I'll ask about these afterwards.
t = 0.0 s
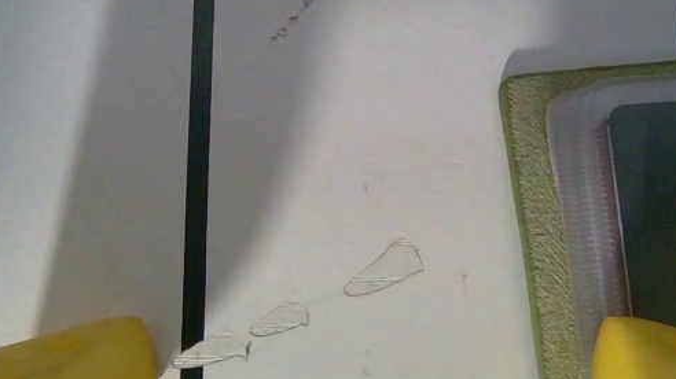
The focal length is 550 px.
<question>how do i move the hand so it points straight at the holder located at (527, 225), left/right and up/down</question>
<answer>Needs 29 millimeters right and 14 millimeters up to point at the holder located at (527, 225).</answer>
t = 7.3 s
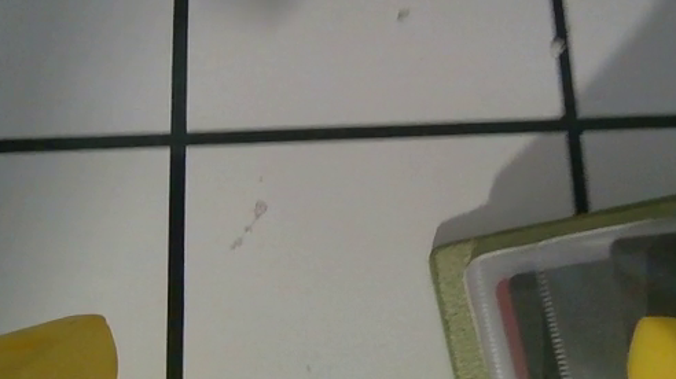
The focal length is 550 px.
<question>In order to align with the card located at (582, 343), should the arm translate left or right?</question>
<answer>It's right for the card located at (582, 343).</answer>
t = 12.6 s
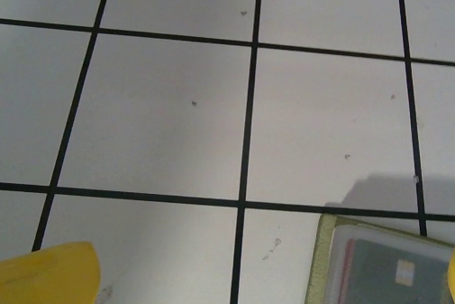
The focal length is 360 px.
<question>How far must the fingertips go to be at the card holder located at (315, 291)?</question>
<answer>That's about 99 millimeters.</answer>
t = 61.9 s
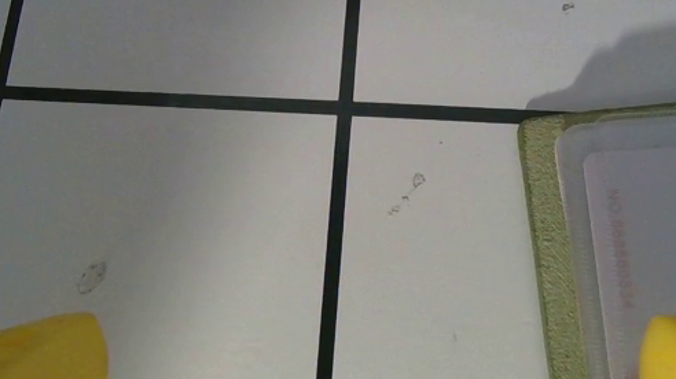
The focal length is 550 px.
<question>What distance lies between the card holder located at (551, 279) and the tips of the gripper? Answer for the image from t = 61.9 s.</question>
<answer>The card holder located at (551, 279) is 58 millimeters away.</answer>
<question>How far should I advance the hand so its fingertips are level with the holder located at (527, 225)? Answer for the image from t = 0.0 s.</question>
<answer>16 millimeters along the approach axis.</answer>
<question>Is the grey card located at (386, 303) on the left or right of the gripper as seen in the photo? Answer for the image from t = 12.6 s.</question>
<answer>Right, no doubt.</answer>
